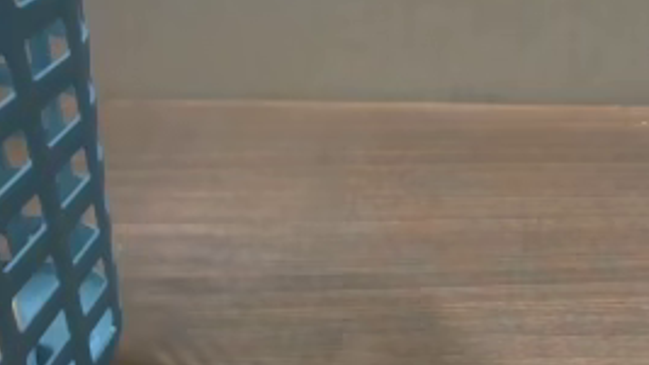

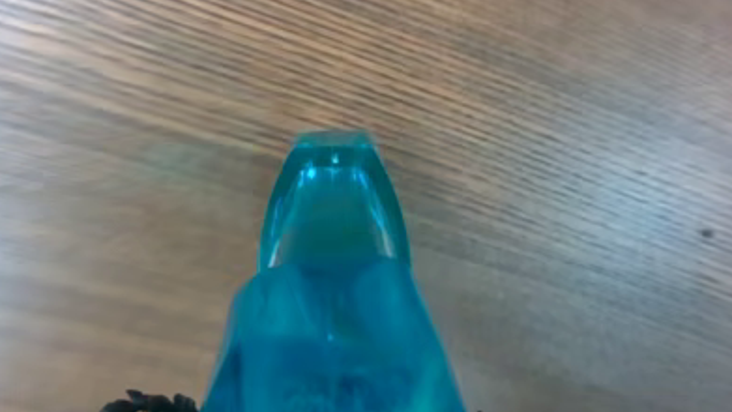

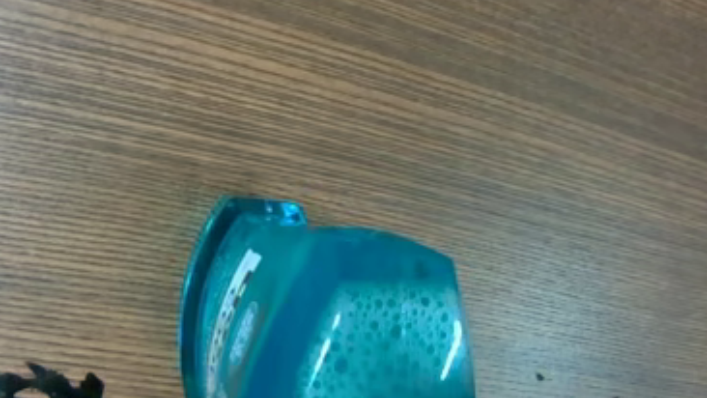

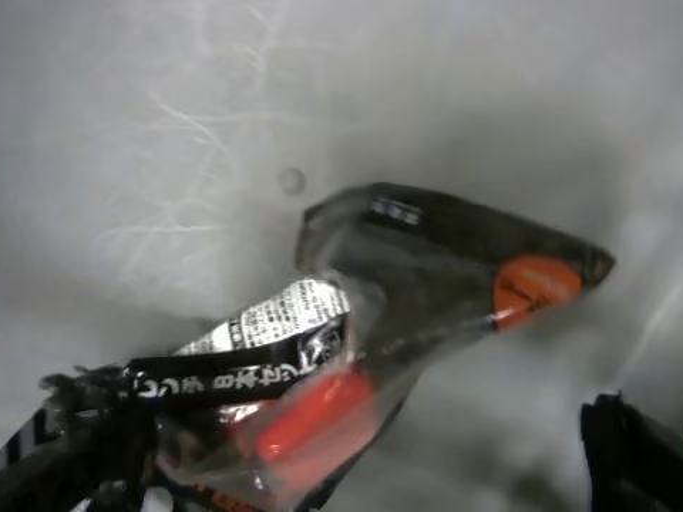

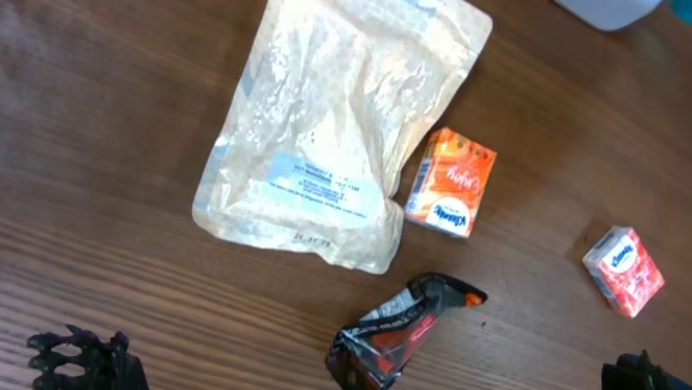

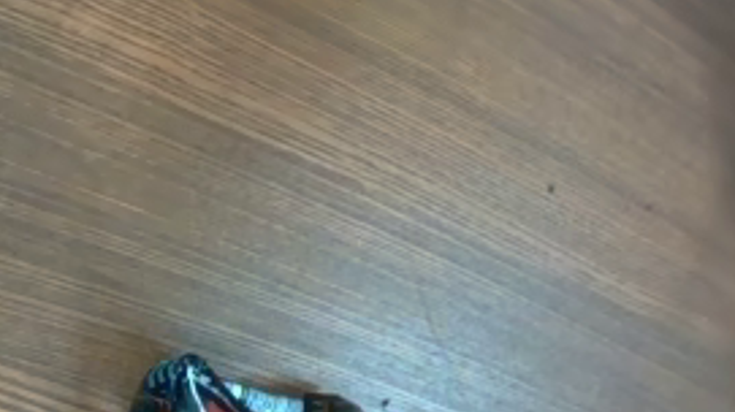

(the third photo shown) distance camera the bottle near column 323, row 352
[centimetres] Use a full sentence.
The camera is separated from the bottle near column 323, row 352 by 9.2cm.
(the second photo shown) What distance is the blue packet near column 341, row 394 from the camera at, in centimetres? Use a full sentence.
The camera sees the blue packet near column 341, row 394 at a depth of 6.3cm.
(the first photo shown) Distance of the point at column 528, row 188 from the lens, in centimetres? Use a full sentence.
The camera is separated from the point at column 528, row 188 by 48.8cm.
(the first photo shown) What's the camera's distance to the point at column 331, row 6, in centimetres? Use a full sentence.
The camera depth at the point at column 331, row 6 is 61.5cm.
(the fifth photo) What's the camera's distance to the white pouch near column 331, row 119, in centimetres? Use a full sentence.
The white pouch near column 331, row 119 lies at roughly 31.9cm from the camera.
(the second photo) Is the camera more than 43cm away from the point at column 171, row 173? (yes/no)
no
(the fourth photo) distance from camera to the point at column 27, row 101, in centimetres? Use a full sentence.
Measured from the camera, the point at column 27, row 101 is 11.6cm away.
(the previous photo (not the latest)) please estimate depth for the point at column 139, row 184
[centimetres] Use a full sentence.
In camera coordinates, the point at column 139, row 184 has a depth of 31.0cm.
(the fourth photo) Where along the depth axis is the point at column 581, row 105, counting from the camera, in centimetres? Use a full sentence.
The distance from the camera to the point at column 581, row 105 comes out to 10.8cm.
